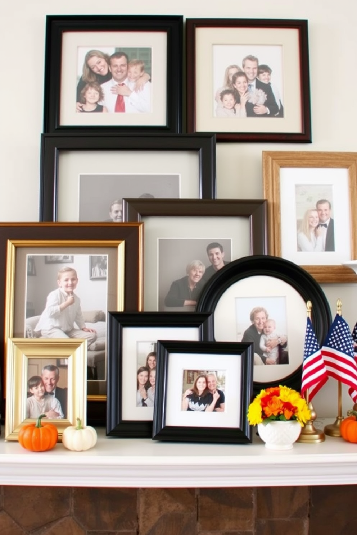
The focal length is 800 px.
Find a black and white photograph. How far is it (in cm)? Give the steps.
Position in the image: (118, 189)
Edges: (79, 200), (180, 180)
Size in pixels = sqrt((180 - 79)^2 + (200 - 180)^2) = 103 px
Physical size: about 21.7 cm
Depth = focal length * physical size / size in pixels = 800 * 21.7 / 103 = 168.5 cm
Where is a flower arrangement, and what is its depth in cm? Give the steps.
Position in the image: (278, 406)
Edges: (248, 407), (306, 405)
Size in pixels = sqrt((306 - 248)^2 + (407 - 405)^2) = 58 px
Physical size: about 10.7 cm
Depth = focal length * physical size / size in pixels = 800 * 10.7 / 58 = 147.6 cm
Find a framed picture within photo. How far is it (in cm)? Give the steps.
Position in the image: (121, 172)
Edges: (39, 185), (215, 161)
Size in pixels = sqrt((215 - 39)^2 + (185 - 161)^2) = 178 px
Physical size: about 37.3 cm
Depth = focal length * physical size / size in pixels = 800 * 37.3 / 178 = 167.6 cm
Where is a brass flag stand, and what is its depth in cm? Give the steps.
Position in the image: (309, 426)
Edges: (308, 300), (311, 443)
Size in pixels = sqrt((311 - 308)^2 + (443 - 300)^2) = 143 px
Physical size: about 27.0 cm
Depth = focal length * physical size / size in pixels = 800 * 27.0 / 143 = 151.0 cm
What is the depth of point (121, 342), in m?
1.551
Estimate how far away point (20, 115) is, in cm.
172.8
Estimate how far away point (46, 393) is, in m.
1.521
